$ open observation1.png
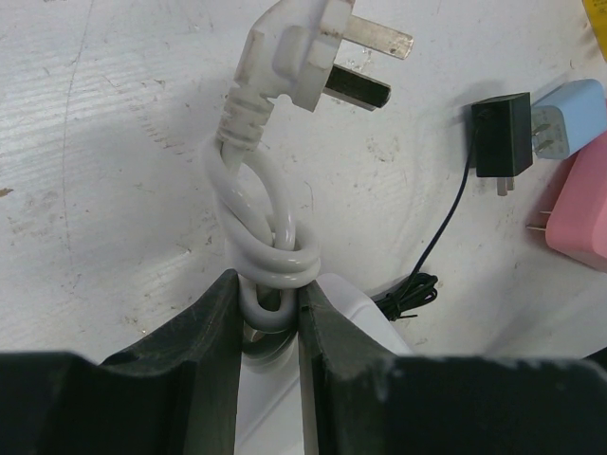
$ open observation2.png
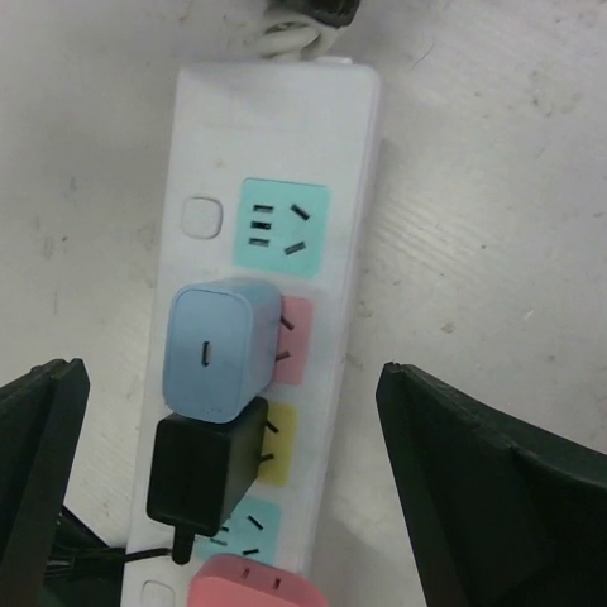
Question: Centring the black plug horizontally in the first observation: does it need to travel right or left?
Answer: Left

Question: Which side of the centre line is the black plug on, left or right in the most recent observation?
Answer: Left

